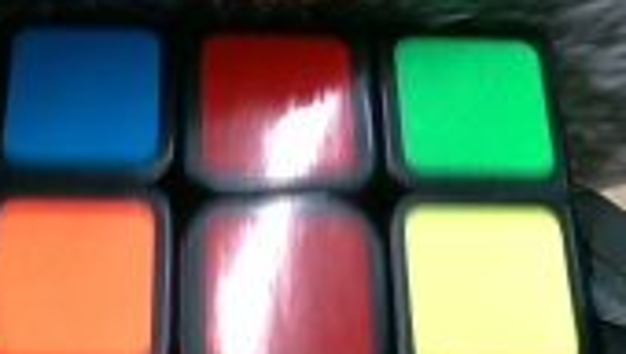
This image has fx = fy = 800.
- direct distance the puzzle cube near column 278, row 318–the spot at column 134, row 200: 20 millimeters
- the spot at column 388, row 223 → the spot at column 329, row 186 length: 7 millimeters
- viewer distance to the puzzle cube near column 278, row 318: 80 millimeters
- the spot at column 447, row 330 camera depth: 81 millimeters
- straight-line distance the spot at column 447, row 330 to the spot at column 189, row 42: 43 millimeters
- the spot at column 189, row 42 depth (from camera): 92 millimeters
